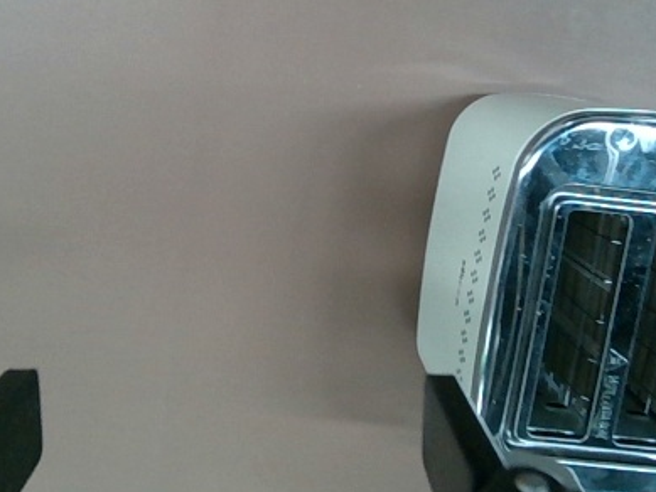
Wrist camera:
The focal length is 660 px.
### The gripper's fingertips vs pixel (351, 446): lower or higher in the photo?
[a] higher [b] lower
a

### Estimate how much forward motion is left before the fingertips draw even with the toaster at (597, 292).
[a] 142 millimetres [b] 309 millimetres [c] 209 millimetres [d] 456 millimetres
c

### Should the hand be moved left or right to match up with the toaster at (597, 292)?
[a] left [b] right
b

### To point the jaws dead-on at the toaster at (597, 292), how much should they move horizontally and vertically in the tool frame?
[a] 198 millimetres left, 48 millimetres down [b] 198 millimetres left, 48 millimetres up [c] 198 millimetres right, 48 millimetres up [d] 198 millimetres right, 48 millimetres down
d

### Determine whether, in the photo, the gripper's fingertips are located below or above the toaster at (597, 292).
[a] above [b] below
b

